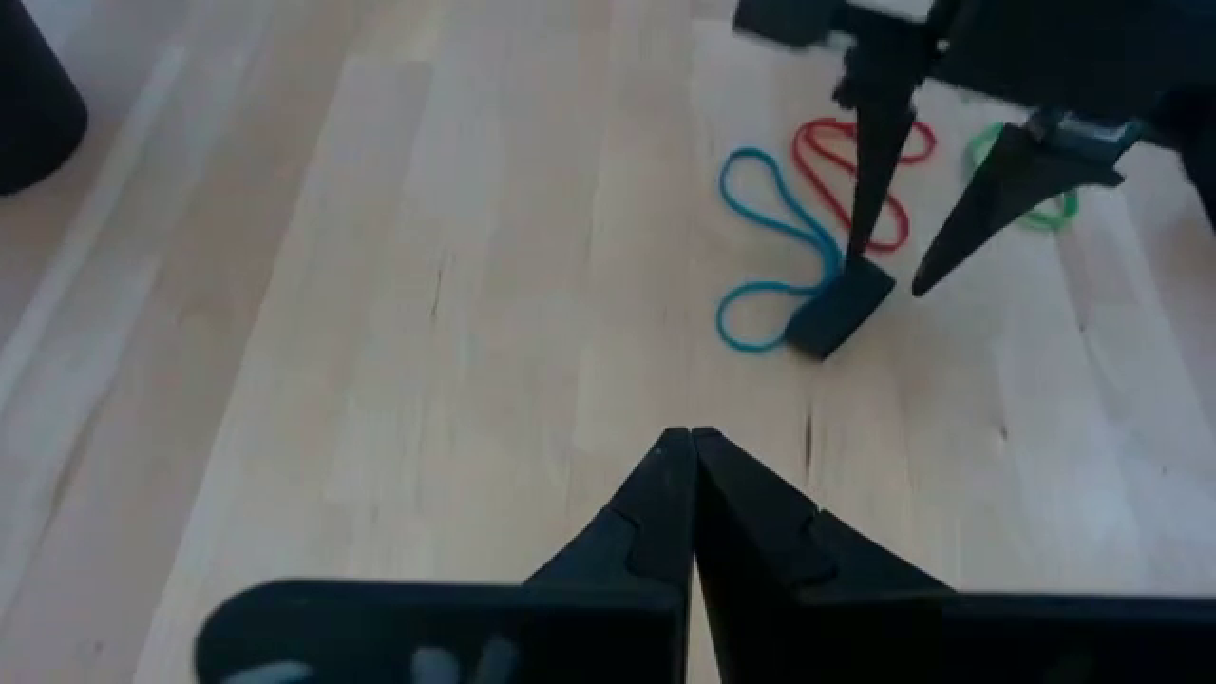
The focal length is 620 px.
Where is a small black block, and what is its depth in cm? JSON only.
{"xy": [833, 314], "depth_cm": 27.4}
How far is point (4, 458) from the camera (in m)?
0.231
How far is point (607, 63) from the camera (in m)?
0.341
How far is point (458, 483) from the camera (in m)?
0.240
